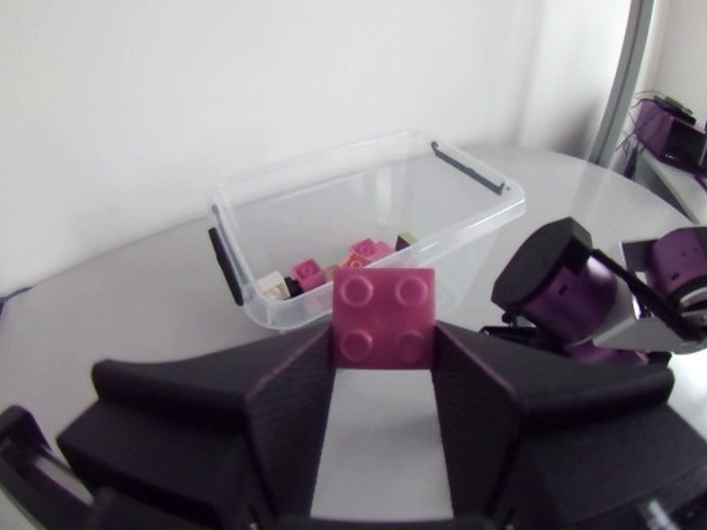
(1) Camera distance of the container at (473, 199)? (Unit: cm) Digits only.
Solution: 37.0
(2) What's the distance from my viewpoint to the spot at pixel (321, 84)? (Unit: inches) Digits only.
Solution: 20.7
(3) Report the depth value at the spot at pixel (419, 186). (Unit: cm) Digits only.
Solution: 43.7
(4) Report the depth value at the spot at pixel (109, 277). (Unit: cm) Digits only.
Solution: 45.9
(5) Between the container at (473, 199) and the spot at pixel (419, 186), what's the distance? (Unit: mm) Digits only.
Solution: 91
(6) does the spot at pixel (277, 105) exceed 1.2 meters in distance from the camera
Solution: no
